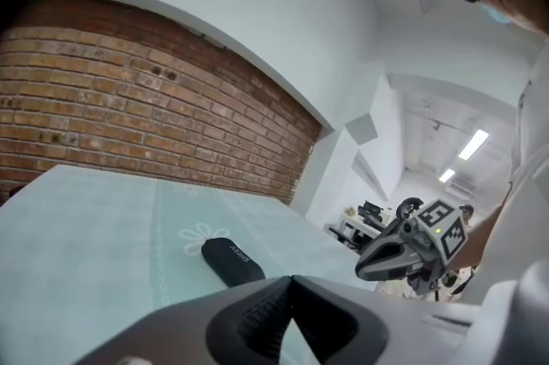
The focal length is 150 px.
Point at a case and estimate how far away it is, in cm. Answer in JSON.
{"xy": [232, 261], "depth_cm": 25.3}
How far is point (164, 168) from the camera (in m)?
0.576
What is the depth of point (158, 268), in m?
0.208
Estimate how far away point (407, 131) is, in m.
2.841
